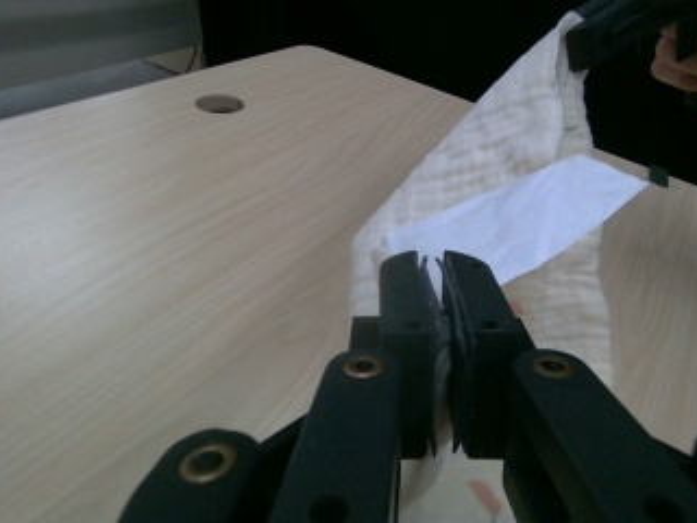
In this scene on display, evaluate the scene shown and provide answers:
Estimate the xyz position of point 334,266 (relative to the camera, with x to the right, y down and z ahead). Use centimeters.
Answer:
(-0.9, 0.4, 33.1)

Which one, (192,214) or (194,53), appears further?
(194,53)

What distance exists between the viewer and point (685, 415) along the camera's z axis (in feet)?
0.86

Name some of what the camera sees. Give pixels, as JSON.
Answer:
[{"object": "cloth", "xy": [491, 162]}]

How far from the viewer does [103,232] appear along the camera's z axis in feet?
1.10

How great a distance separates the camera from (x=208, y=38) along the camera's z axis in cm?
126.7

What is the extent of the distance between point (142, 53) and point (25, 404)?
168.1 centimetres

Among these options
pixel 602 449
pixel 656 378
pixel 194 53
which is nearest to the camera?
pixel 602 449

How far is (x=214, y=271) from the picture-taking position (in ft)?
1.04

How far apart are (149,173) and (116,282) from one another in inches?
5.04

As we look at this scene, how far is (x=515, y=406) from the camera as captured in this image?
0.220 ft

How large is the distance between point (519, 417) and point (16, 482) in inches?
8.97

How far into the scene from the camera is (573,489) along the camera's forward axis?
0.05 meters

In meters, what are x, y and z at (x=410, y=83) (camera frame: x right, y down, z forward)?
(0.084, -0.236, 0.623)

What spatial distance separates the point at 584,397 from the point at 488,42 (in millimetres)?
981

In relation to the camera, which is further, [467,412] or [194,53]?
[194,53]

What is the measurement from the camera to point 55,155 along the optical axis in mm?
400

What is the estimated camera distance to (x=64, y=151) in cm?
40.7
